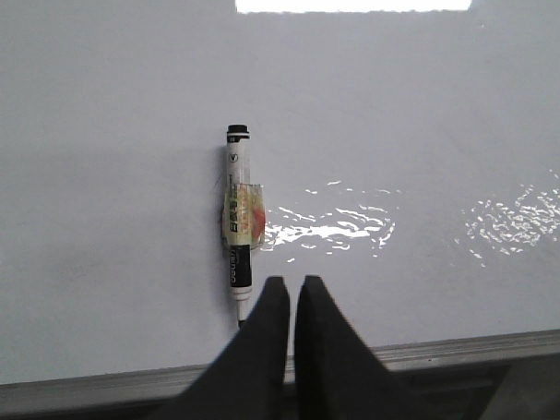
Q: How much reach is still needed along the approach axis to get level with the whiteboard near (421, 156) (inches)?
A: 9.2 in
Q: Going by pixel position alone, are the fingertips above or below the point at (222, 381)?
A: Above
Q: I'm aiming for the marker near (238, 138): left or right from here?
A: Left
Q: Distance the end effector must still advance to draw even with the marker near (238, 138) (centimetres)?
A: 18.9 cm
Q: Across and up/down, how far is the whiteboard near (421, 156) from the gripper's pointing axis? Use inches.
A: 3.9 in to the right, then 1.3 in down
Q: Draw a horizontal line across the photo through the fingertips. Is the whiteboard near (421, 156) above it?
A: Yes
